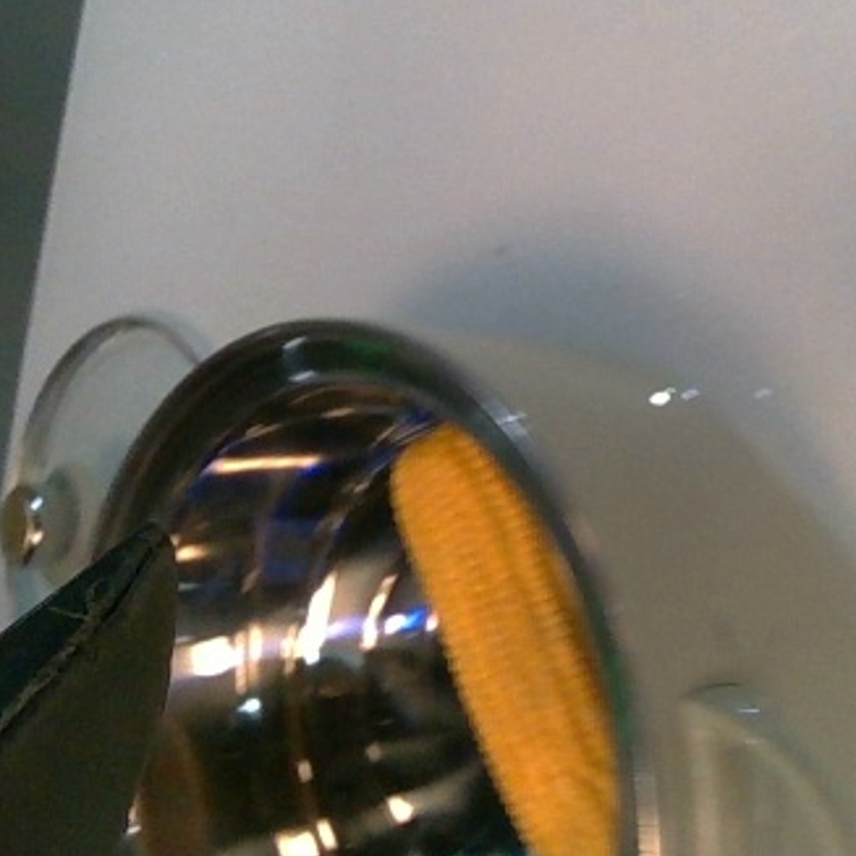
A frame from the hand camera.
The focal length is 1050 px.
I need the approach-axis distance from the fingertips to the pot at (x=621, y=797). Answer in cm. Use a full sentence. Depth-wise, along the approach, the pot at (x=621, y=797) lies in front of the fingers by 6.9 cm.
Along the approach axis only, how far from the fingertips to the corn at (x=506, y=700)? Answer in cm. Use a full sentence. Counting only the direction the gripper points, the corn at (x=506, y=700) is ahead of the jaw tips by 12.9 cm.
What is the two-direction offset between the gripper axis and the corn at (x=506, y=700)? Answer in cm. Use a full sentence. To center the corn at (x=506, y=700) on the tool axis, the gripper moves 1.2 cm left and 16.9 cm down.
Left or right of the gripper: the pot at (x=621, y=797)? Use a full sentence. Relative to the gripper, the pot at (x=621, y=797) is on the right.
